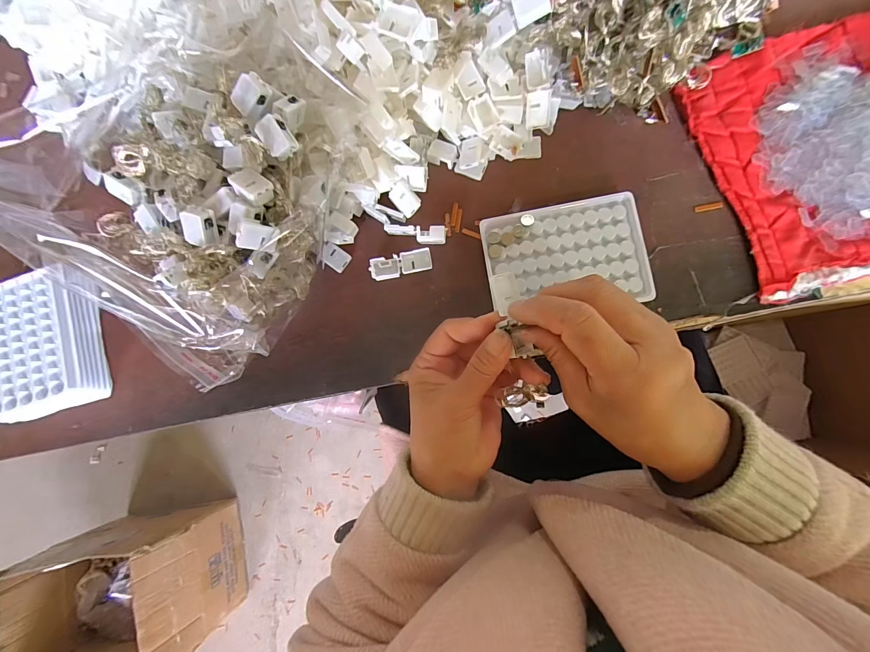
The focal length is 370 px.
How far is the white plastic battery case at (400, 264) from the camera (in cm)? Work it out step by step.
Edges: (369, 271), (431, 258)
Real span ~ 5.8 cm
Span in pixels = sqrt((431 - 369)**2 + (271 - 258)**2) = 63 px
Depth = focal length * real span / span in pixels = 370 * 5.8 / 63 = 34.1 cm
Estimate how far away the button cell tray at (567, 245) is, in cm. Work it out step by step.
Edges: (487, 275), (646, 246)
Real span ~ 13.9 cm
Span in pixels = sqrt((646 - 487)**2 + (275 - 246)**2) = 162 px
Depth = focal length * real span / span in pixels = 370 * 13.9 / 162 = 31.7 cm
